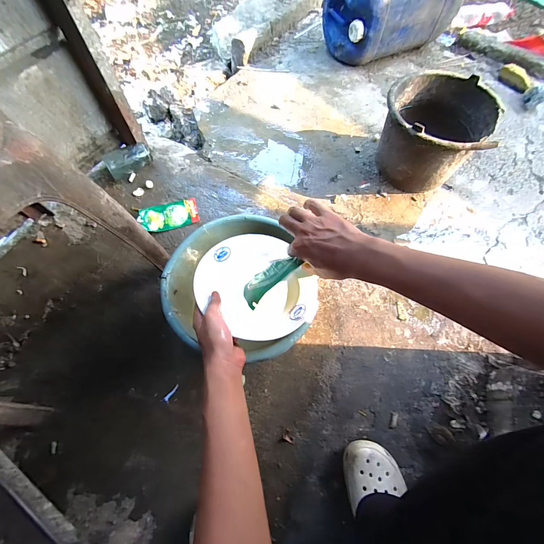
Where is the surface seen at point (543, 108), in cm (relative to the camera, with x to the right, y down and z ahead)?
(106.0, -63.9, 106.8)

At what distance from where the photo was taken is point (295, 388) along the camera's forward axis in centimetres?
59.4

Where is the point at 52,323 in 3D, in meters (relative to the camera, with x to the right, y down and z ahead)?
(-0.518, 0.122, 0.647)

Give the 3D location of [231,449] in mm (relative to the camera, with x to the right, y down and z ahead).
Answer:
(-46, 204, 316)

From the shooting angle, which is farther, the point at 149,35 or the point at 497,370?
the point at 149,35

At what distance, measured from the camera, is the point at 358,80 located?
1.157m

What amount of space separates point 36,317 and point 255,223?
570 mm

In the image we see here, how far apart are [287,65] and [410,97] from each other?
0.624 m

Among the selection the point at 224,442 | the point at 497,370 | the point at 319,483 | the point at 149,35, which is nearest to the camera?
the point at 224,442

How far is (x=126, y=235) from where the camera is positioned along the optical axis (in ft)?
1.731

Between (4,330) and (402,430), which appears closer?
(402,430)

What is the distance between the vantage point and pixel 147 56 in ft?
4.964

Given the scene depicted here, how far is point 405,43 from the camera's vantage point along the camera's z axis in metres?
1.149

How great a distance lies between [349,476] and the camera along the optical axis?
49.6 cm

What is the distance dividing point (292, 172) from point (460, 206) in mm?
549

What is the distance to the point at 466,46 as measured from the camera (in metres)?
1.240

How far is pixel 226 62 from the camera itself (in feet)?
4.266

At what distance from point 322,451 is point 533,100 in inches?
58.21

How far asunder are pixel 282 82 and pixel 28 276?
1.134m

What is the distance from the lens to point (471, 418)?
21.46 inches

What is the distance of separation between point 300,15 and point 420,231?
4.445 feet

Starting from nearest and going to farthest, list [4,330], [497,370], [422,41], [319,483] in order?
[319,483] < [497,370] < [4,330] < [422,41]

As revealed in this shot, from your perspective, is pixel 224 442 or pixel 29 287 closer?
pixel 224 442
